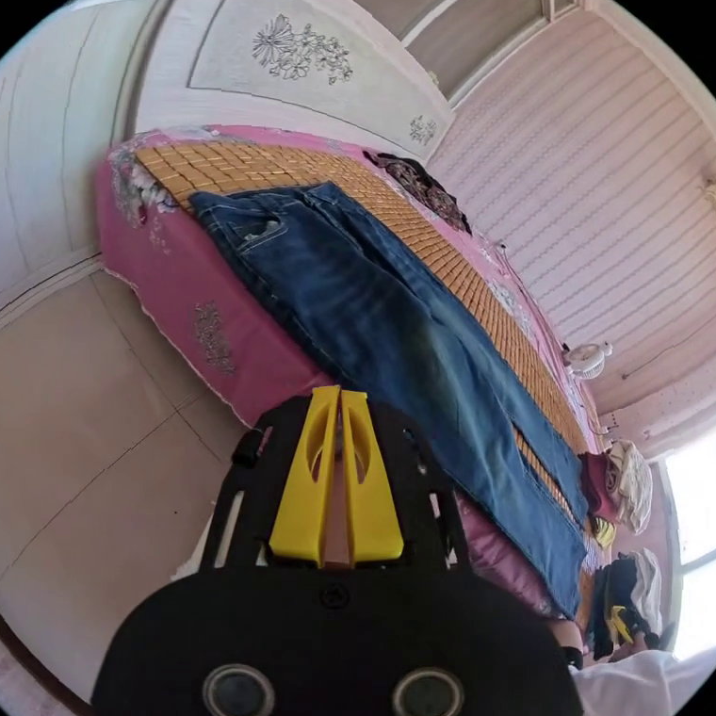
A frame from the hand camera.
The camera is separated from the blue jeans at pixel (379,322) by 38.7 cm.
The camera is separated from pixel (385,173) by 115.4 cm.
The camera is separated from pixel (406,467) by 8.0 cm.
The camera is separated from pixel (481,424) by 42.5 cm.
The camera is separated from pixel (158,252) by 40.0 cm.
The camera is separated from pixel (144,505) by 49.5 cm.
